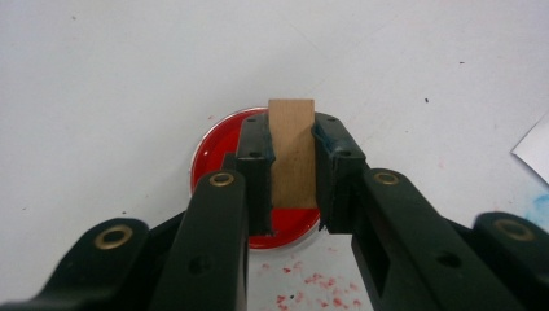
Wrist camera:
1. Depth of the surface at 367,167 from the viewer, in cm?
The camera is 8.3 cm from the surface at 367,167.
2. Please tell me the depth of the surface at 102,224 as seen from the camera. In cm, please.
About 6.4 cm from the camera.
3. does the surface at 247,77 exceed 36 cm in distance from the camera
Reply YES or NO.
NO.
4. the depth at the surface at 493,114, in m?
The depth is 0.169 m.
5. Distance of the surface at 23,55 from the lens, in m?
Around 0.191 m.
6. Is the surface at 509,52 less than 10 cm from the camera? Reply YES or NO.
NO.
